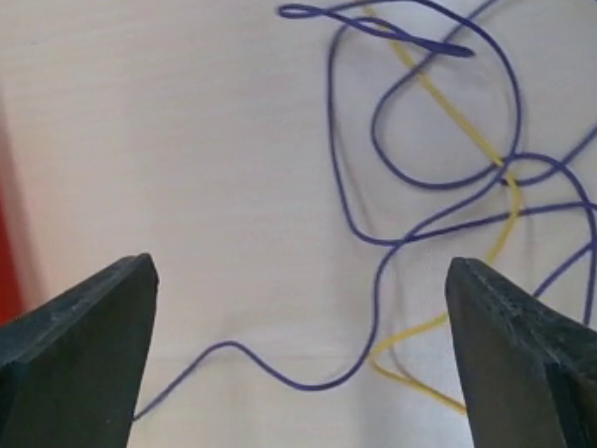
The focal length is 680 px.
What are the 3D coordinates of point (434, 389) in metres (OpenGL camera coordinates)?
(0.048, -0.058, -0.240)

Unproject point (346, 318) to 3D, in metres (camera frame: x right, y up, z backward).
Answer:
(0.018, -0.035, -0.251)

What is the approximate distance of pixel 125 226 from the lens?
0.282m

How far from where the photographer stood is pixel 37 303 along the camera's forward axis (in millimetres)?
301

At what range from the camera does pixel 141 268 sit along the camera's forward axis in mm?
141

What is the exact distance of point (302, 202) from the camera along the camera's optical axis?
254 millimetres

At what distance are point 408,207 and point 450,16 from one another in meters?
0.068

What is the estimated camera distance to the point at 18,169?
0.301 m

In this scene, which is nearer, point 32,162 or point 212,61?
point 212,61

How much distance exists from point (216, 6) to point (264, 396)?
15.2 cm

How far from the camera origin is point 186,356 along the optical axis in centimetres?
27.6

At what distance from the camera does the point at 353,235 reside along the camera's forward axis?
24.7 centimetres

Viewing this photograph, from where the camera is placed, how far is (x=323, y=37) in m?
0.246

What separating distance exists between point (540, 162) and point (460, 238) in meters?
0.037

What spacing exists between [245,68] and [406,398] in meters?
0.136

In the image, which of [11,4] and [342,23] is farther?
[11,4]

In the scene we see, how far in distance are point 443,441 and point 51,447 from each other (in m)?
0.174

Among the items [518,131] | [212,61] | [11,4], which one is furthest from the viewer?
[11,4]

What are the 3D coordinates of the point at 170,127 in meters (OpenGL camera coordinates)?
(-0.051, 0.038, -0.271)

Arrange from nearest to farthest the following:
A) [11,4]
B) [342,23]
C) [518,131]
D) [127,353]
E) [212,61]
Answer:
[127,353]
[518,131]
[342,23]
[212,61]
[11,4]

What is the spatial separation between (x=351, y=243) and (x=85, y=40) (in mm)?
141

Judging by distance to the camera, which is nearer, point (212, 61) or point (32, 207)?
point (212, 61)

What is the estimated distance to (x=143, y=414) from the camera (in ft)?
0.934
